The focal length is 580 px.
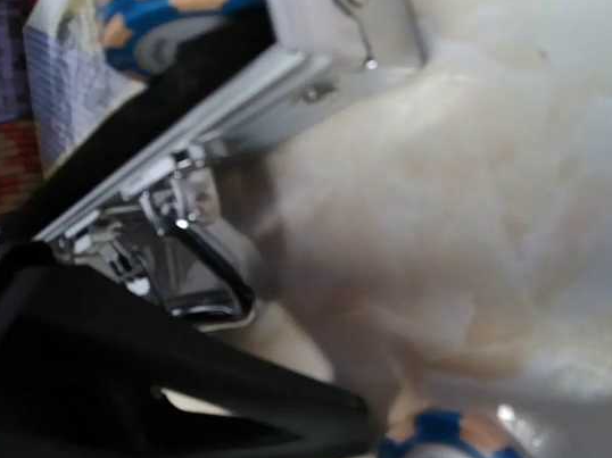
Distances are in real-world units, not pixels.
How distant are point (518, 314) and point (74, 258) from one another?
0.135 metres

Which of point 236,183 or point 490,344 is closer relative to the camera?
point 490,344

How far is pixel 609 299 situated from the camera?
0.278ft

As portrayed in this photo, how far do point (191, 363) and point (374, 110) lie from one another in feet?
0.210

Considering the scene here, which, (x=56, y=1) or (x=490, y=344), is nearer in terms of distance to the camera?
(x=490, y=344)

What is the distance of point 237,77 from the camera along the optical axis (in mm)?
94

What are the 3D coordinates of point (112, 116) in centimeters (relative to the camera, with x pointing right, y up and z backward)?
(-4.1, 2.4, -11.9)

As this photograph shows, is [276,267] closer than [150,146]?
No

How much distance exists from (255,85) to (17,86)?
156mm

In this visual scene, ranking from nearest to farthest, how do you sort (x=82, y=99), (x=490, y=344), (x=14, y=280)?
(x=490, y=344) → (x=14, y=280) → (x=82, y=99)

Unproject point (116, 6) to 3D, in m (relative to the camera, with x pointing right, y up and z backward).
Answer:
(-0.034, 0.041, -0.099)

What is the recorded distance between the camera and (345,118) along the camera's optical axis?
122 mm

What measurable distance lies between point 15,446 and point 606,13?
0.399 ft

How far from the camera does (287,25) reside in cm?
8.5

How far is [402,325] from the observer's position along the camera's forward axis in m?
0.117

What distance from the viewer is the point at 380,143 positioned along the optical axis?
11.6 cm

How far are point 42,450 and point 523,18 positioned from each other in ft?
0.365

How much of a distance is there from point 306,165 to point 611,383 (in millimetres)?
79

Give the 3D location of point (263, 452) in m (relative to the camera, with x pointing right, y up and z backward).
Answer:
(-0.010, -0.052, -0.129)

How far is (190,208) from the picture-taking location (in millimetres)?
120

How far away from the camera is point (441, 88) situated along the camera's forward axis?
0.340 feet

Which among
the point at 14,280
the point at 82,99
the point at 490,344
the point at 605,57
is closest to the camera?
the point at 605,57

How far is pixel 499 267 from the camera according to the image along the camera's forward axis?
99mm
